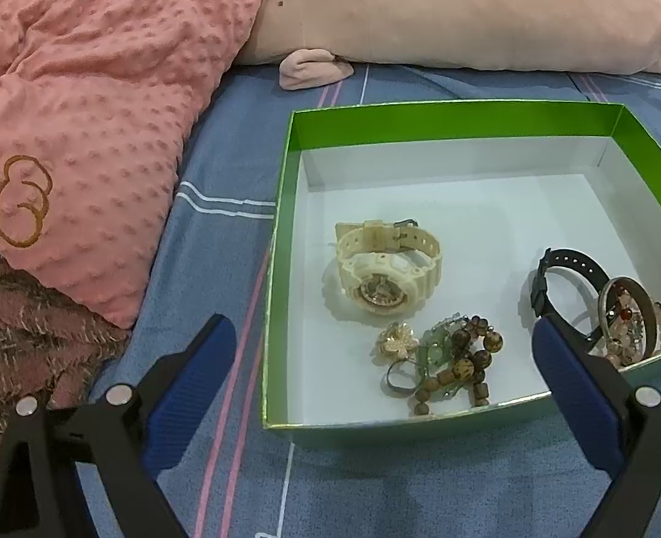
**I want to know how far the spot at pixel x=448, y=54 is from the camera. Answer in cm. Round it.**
36 centimetres

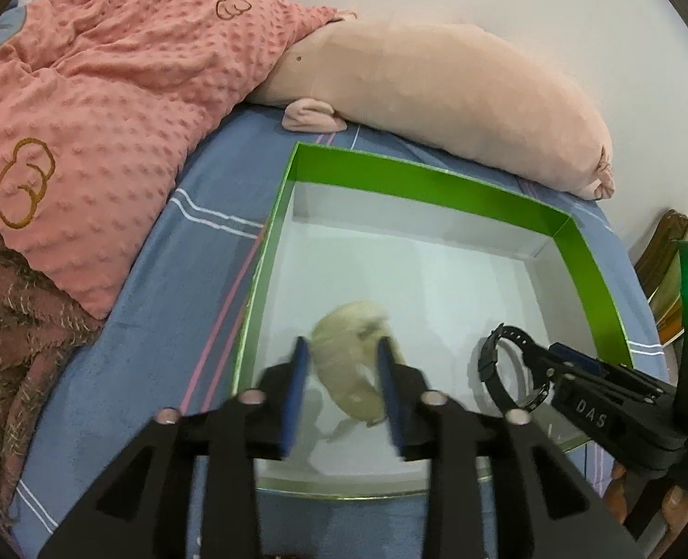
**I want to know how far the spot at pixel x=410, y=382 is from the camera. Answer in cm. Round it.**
9 centimetres

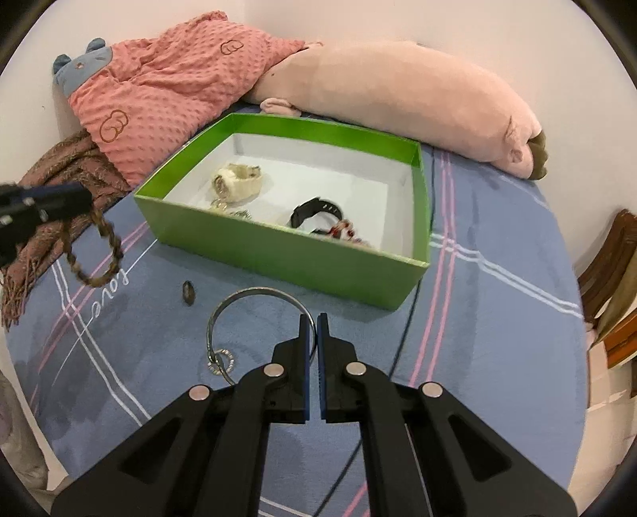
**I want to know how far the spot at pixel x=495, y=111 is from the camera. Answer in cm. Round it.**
30 centimetres

